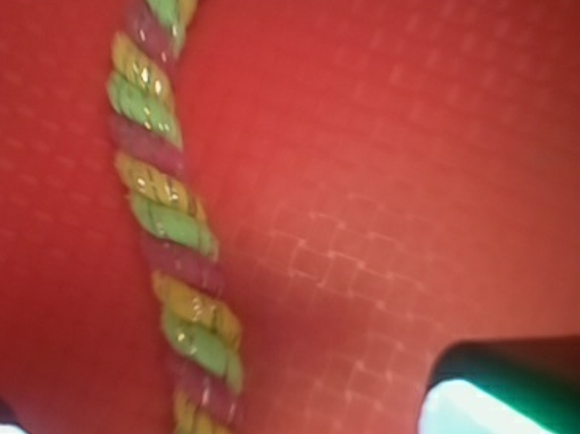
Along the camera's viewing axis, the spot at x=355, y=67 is 0.151 m out.
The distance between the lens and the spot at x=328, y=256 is 0.143 m.
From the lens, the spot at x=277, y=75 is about 0.149 m away.
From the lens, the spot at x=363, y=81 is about 0.150 m away.
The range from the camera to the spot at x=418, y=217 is 0.146 m.
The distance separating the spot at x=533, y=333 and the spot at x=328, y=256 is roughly 0.059 m.
